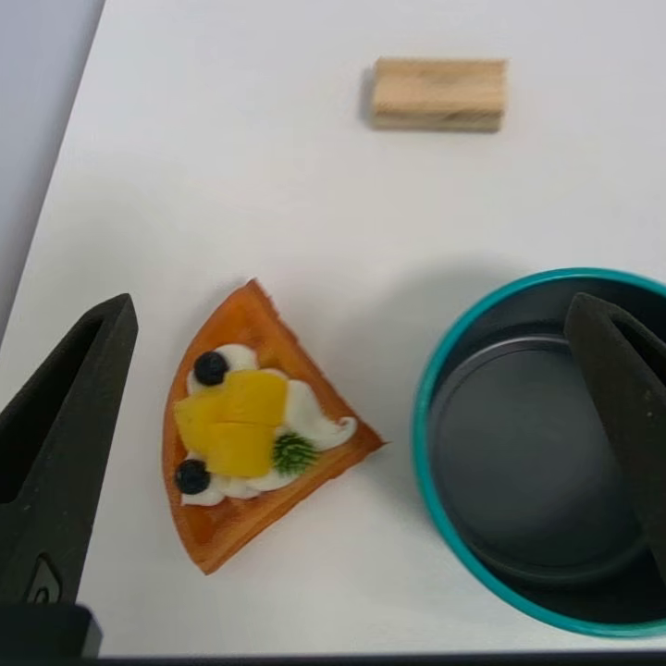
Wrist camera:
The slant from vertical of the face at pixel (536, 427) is 87°.
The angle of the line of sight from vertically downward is 16°.
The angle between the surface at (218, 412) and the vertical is 88°.
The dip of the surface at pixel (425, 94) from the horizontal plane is 4°.
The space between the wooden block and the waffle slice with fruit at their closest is 4.1 in.
